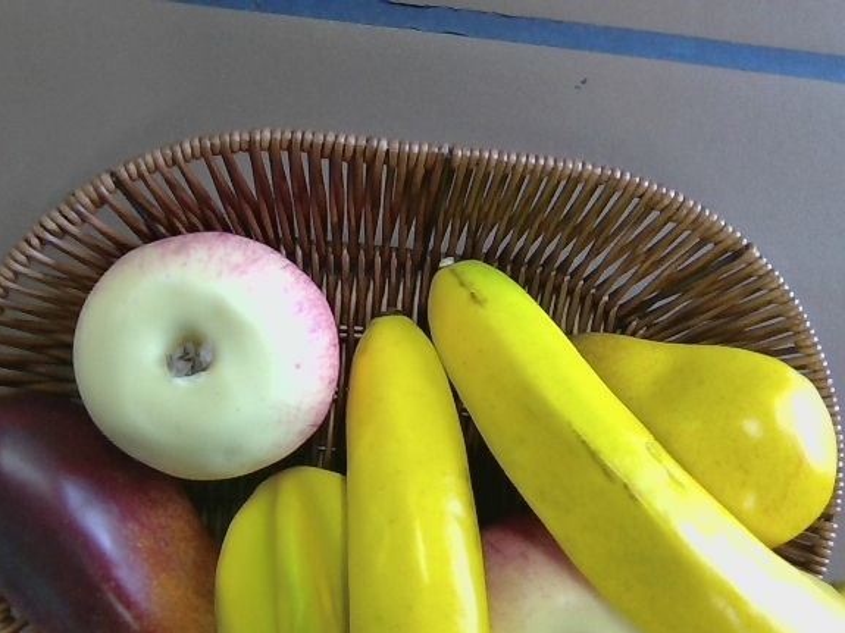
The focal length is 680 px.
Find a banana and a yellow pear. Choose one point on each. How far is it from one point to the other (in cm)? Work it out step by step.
Banana: at (754, 623), depth ≈ 17.9 cm
Yellow pear: at (745, 422), depth ≈ 20.2 cm
Difference across the image ≈ 5.2 cm
Depth difference = 20.2 - 17.9 = 2.3 cm
Straight-line distance = √(difference across the image² + depth difference²) = √(5.2² + 2.3²) = 5.7 cm
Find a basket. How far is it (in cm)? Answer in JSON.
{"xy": [615, 253], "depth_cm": 24.9}
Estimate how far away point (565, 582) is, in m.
0.208
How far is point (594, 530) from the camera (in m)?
0.193
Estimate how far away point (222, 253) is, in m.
0.196
